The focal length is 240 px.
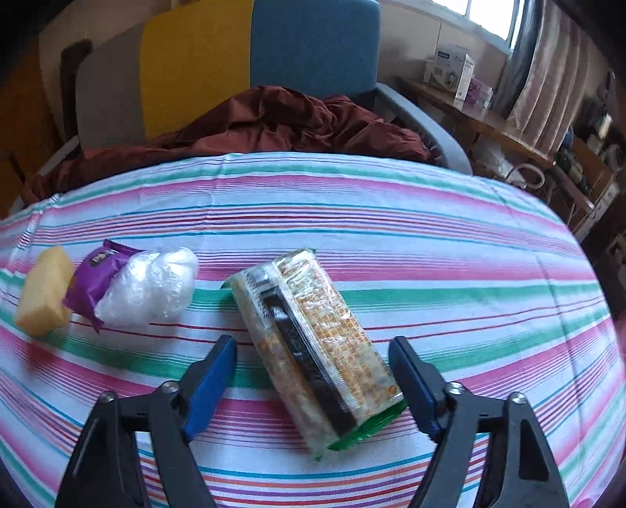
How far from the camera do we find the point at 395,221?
18.0cm

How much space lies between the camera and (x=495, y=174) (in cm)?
54.6

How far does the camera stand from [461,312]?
5.37 inches

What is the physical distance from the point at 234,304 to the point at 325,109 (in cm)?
39.4

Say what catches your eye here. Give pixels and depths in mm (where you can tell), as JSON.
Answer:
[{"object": "maroon cloth", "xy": [273, 121], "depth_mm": 338}, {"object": "long cracker pack", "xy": [313, 344], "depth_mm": 103}, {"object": "striped tablecloth", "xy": [430, 250], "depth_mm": 166}, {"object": "purple packet", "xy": [93, 281]}, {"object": "yellow sponge", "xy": [45, 291]}]

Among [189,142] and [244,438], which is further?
[189,142]

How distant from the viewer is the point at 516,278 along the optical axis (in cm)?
15.6

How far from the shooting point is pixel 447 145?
1.085 ft

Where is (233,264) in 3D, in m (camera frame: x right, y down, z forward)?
(-0.050, -0.005, 0.148)

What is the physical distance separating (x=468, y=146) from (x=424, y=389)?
28.09 inches

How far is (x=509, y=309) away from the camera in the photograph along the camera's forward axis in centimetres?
13.9

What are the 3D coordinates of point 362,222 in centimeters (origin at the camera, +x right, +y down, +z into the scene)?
(3.8, -3.8, 17.6)

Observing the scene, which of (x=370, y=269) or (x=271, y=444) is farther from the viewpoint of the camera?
(x=370, y=269)

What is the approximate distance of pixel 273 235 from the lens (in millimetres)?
163

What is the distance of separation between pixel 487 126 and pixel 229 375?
0.75 metres

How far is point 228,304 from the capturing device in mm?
132

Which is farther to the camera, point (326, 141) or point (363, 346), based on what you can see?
point (326, 141)

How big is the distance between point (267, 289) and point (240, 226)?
70 mm
